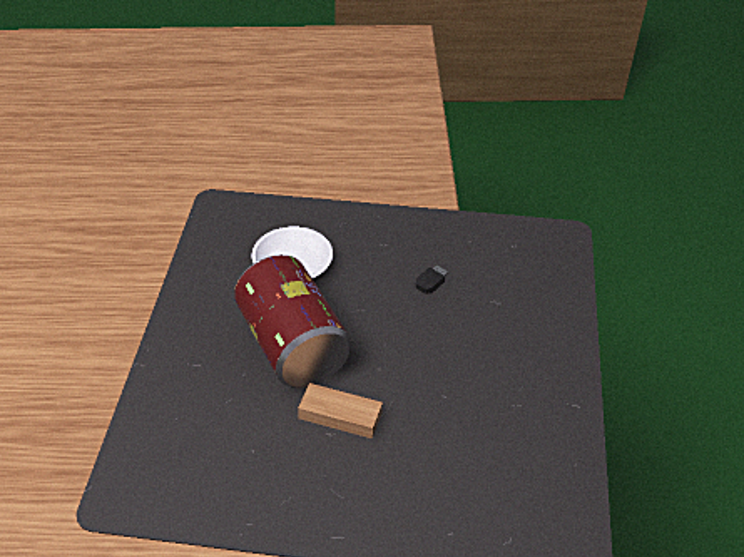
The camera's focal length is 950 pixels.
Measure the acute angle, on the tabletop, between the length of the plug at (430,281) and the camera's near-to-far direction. 39°
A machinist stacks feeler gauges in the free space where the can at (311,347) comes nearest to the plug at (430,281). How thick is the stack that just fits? 4.2 inches
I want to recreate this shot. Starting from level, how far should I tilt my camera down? 45°
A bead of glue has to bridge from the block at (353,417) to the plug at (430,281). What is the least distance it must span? 6.1 inches
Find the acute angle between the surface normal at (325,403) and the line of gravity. 0°
